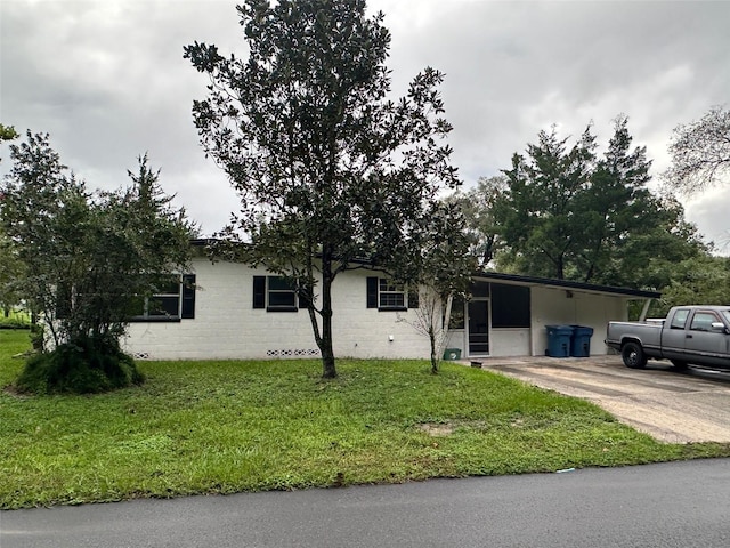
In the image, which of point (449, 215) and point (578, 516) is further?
point (449, 215)

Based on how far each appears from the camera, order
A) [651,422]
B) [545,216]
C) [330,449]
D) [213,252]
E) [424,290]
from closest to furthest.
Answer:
[330,449] < [651,422] < [213,252] < [424,290] < [545,216]

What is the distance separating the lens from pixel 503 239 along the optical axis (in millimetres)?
24234

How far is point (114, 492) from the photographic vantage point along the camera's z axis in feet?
12.4

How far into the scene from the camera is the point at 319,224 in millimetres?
8023

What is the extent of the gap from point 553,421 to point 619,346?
26.8 feet

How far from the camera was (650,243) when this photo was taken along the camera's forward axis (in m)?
20.1

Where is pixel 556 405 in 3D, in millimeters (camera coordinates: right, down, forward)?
(2853, 1967, 7031)

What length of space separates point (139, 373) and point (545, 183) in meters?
20.5

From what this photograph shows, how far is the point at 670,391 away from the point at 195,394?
865cm

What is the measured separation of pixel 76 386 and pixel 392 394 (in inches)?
206

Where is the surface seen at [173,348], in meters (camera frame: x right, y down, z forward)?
(-4.89, 1.91, 12.05)

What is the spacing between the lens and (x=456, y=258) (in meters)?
8.61

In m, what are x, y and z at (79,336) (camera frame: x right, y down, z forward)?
(-5.15, 1.12, 8.48)

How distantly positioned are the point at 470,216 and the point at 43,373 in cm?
2515

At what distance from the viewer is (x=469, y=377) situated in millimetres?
9344

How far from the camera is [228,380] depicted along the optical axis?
29.1 ft

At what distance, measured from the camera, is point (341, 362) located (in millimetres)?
11594

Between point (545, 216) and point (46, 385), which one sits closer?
point (46, 385)

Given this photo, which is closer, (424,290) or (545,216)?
(424,290)

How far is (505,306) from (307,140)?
9.15 meters

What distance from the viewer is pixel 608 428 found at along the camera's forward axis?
19.5ft

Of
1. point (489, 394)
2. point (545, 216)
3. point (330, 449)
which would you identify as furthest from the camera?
point (545, 216)
